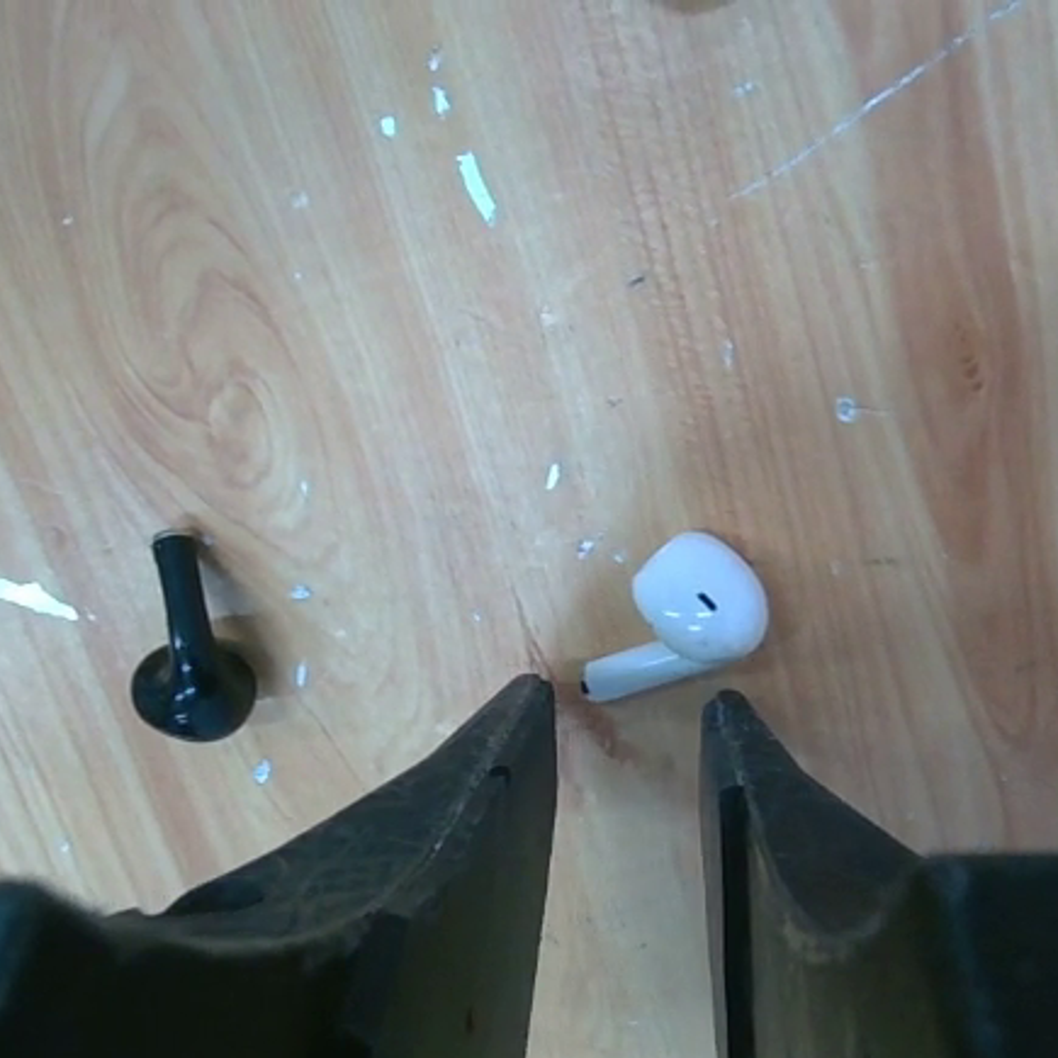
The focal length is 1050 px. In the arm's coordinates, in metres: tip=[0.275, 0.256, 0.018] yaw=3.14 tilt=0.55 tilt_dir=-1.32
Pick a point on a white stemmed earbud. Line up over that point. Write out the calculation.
White stemmed earbud: pixel (701, 601)
Where the gripper would land: (625, 700)
Error right in the image ≈ 0.012 m
Error up in the image ≈ 0.018 m
Image right, in the arm's axes = (cos(yaw), sin(yaw)) = (cos(3.14), sin(3.14)) = (-1.000, 0.002)
Image up, in the arm's axes = (-sin(yaw), cos(yaw)) = (-0.002, -1.000)
Move = error right × image right + error up × image up = 0.012 × (-1.000, 0.002) + 0.018 × (-0.002, -1.000) = (-0.012, -0.018) m
Goal = tip + move = (0.275, 0.256) + (-0.012, -0.018) = (0.263, 0.238) m
Distance to move = √((-0.012)² + (-0.018)²) = 0.022 m
Lined up already (within 0.02 m)? 0.022 ≥ 0.02, so no
